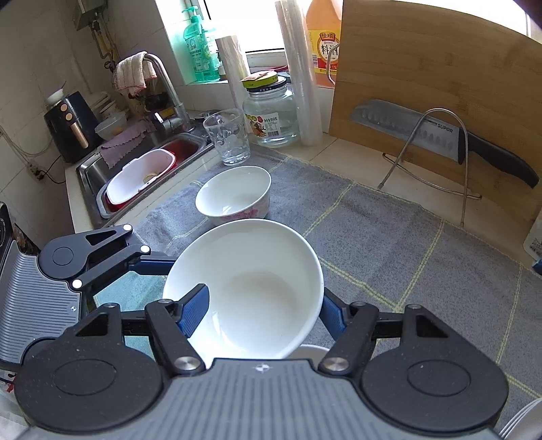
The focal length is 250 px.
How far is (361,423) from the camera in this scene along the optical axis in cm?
3.7

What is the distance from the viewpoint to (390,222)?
0.32 m

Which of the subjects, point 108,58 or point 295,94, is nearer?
point 295,94

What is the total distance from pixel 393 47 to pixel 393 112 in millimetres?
103

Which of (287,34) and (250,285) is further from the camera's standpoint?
(287,34)

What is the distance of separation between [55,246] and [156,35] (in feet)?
3.01

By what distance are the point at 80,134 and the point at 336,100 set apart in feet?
3.41

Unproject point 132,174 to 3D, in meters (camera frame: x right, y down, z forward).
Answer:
(-0.380, -0.171, 0.663)

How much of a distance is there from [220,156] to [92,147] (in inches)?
31.13

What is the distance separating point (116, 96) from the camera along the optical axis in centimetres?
111.5

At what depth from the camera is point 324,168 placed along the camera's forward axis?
42.7cm

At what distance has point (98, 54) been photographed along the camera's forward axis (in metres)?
1.00

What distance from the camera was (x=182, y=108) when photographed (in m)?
0.66

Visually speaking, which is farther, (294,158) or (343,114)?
(294,158)

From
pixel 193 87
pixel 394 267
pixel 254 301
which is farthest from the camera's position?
pixel 193 87

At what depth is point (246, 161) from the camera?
1.615 ft

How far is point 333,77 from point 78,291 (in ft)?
1.65

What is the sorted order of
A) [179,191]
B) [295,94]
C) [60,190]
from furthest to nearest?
[60,190] → [179,191] → [295,94]

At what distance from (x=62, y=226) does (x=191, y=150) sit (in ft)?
5.50

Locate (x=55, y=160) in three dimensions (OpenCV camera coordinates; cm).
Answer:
(-143.4, -50.0, 126.7)

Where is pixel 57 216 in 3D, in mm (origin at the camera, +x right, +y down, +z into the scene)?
(-1574, -126, 1476)

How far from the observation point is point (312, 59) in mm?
361

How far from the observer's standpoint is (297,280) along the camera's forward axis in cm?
15.0
